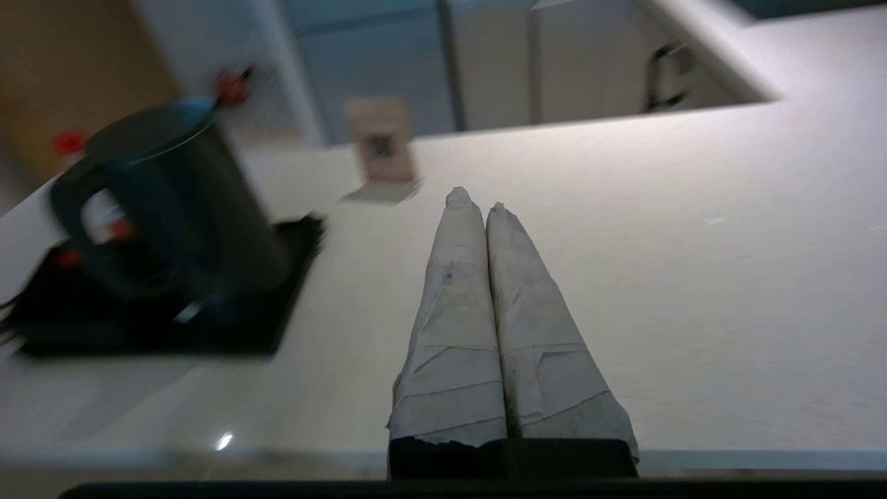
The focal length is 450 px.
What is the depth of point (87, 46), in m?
2.109
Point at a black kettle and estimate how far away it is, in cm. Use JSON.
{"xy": [158, 158], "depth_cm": 42.7}
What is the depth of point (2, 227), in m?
0.796
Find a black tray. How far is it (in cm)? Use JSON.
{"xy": [66, 299], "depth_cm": 59.0}
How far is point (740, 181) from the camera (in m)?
0.623
